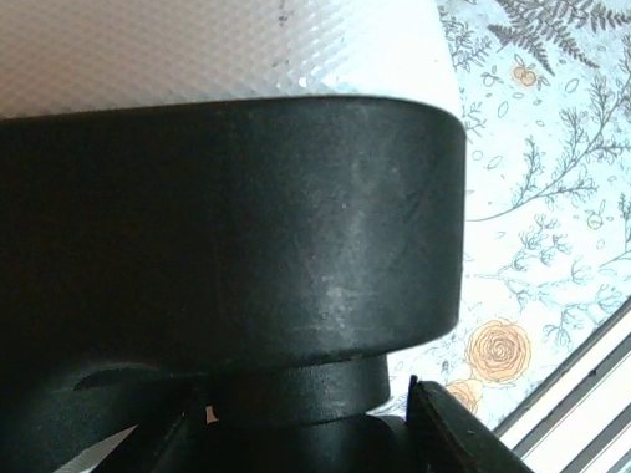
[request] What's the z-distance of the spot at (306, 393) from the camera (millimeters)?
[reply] About 67mm from the camera.
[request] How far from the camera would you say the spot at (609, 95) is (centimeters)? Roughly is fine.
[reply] Looks like 29cm.
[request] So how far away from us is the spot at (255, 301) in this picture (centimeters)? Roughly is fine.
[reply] 6cm.
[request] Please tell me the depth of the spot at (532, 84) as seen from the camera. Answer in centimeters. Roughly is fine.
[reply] Maybe 29cm.
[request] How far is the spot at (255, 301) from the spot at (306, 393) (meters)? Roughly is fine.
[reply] My estimate is 0.02m.
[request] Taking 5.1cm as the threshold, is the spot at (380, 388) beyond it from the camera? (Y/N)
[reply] Y
